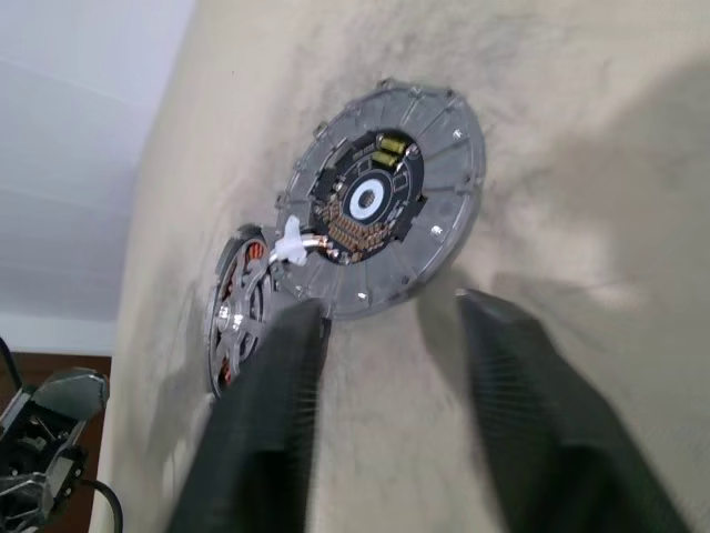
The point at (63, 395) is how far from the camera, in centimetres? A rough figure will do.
25 centimetres
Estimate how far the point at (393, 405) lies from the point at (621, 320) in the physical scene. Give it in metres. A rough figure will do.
0.08 metres
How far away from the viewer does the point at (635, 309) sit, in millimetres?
92 millimetres
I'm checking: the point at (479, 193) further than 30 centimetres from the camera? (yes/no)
No
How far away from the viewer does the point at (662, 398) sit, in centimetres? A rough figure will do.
9 centimetres
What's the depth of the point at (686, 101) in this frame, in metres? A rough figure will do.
0.09 metres
